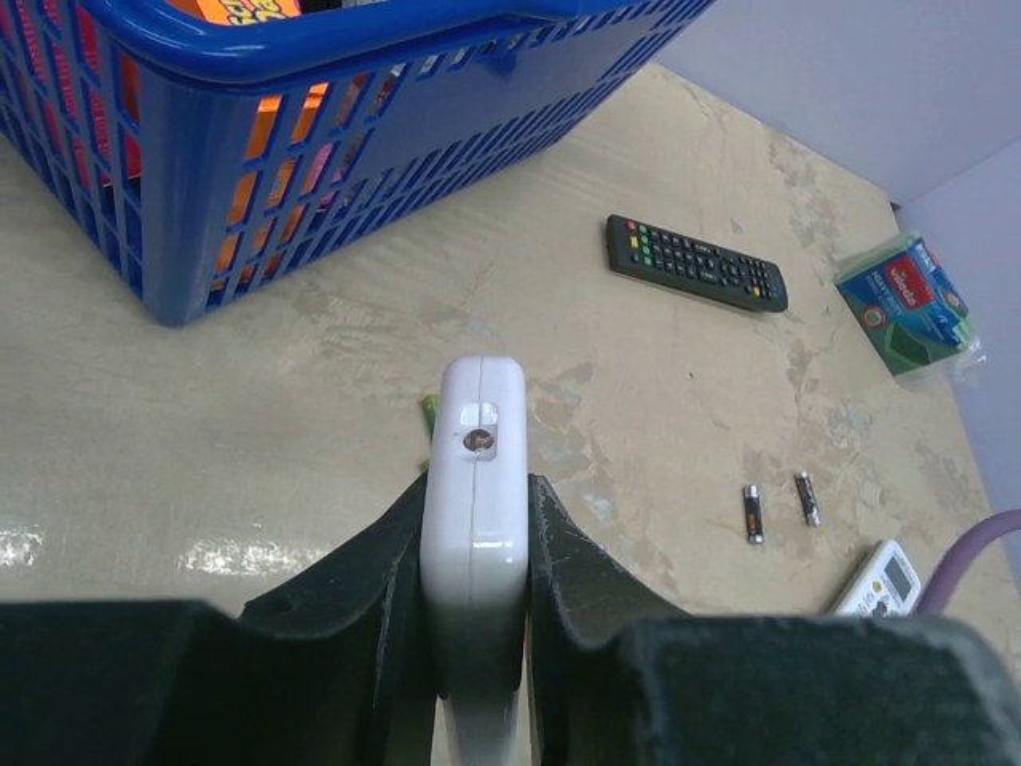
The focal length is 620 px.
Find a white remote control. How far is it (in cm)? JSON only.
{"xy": [476, 490], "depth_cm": 9.9}
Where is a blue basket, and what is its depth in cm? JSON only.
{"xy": [434, 94], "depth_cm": 23.1}
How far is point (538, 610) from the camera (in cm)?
8.4
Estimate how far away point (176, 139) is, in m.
0.161
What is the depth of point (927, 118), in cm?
71.5
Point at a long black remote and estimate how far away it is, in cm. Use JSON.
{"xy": [661, 256], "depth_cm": 48.5}
